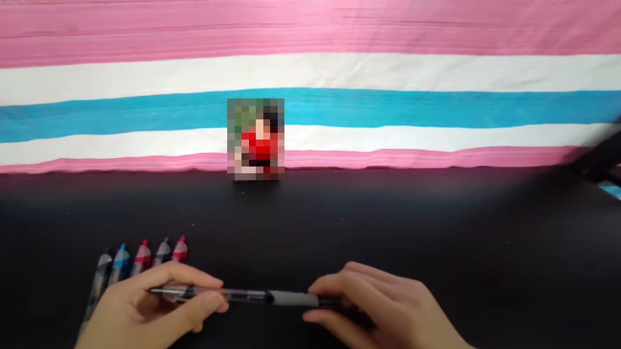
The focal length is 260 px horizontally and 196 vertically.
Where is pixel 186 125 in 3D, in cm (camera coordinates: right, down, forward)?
(-17.7, -9.3, 33.8)

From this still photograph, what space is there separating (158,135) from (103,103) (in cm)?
8.5

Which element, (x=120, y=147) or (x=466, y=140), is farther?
(x=466, y=140)

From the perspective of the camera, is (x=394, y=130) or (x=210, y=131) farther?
(x=394, y=130)

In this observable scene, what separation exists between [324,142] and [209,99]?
0.645 ft

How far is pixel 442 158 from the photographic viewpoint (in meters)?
0.491

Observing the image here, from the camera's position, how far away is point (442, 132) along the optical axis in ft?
1.447

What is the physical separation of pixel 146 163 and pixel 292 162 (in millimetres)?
240

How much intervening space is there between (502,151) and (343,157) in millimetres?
275

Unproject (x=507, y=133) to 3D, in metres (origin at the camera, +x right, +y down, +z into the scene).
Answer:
(0.301, -0.089, 0.471)

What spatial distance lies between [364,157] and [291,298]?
12.28 inches

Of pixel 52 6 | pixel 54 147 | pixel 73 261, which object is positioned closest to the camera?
pixel 52 6

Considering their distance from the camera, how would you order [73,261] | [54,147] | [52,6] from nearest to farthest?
1. [52,6]
2. [54,147]
3. [73,261]

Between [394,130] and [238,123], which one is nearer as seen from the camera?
[238,123]

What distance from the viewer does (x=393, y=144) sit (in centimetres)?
44.3

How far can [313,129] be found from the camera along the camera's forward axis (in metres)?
0.397

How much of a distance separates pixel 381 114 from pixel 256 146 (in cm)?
19.0

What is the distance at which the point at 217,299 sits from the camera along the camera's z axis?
0.643 ft

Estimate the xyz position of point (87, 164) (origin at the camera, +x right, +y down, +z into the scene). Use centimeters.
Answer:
(-35.3, -1.8, 35.1)

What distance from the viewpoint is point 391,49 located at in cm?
30.5

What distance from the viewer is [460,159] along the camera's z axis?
50.8 centimetres

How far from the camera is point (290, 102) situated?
0.353 metres

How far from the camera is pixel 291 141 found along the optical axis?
0.407m
